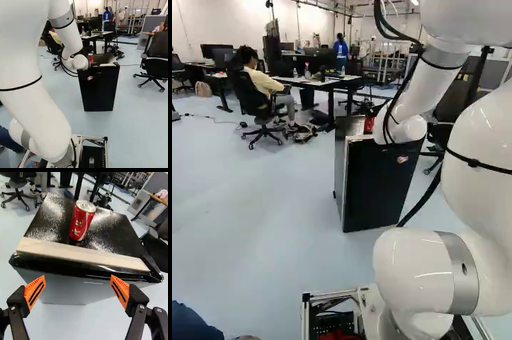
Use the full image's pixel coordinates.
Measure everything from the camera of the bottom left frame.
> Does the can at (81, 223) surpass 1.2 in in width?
Yes
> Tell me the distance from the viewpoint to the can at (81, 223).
About 9.0 in
